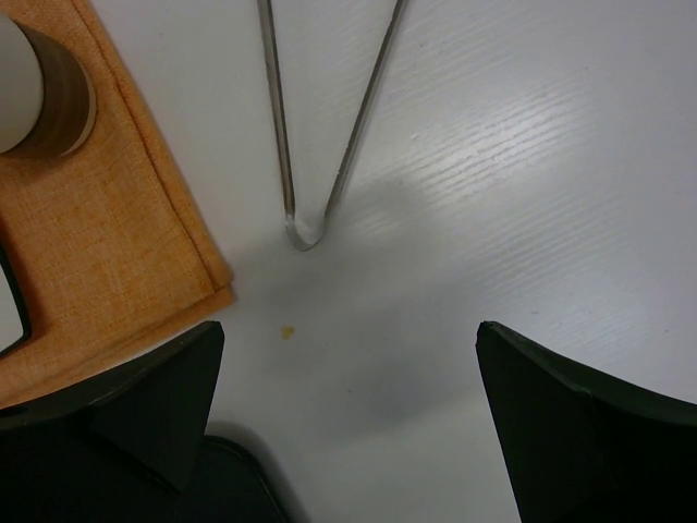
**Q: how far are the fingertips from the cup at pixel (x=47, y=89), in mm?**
192mm

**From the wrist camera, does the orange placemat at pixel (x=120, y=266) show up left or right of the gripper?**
Left

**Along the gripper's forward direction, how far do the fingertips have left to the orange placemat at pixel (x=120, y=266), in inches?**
3.4in

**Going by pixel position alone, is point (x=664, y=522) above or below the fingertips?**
Below

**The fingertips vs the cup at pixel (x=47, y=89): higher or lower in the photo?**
Lower

